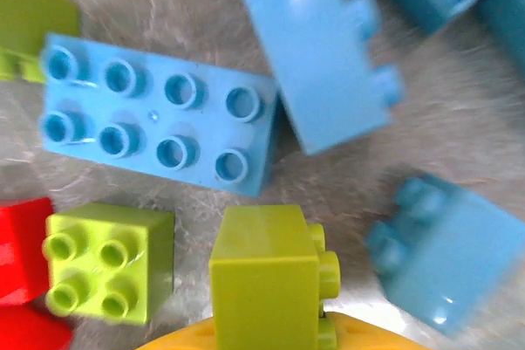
- alignment offset from the gripper axis to the small lime brick at 105,263 (inches): left by 2; up by 1
- distance from camera to the lime green brick at 261,266 (inches): 2
- Wrist camera up/down from the tool axis toward the lime green brick at 261,266: up
- depth at the small lime brick at 105,263 (inches): 4
